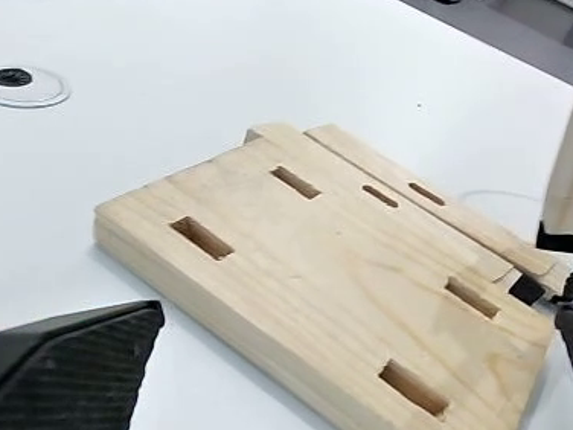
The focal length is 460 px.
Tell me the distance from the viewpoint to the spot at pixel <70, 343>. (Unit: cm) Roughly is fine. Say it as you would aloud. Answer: seven centimetres
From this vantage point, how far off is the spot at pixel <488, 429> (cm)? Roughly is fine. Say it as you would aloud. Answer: nineteen centimetres
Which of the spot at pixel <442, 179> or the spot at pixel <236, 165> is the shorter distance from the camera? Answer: the spot at pixel <236, 165>
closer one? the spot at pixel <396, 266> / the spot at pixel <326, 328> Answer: the spot at pixel <326, 328>
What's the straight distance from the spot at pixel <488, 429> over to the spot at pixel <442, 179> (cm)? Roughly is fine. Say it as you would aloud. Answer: twenty-six centimetres
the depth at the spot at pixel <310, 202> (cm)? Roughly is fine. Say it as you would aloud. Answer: thirty centimetres
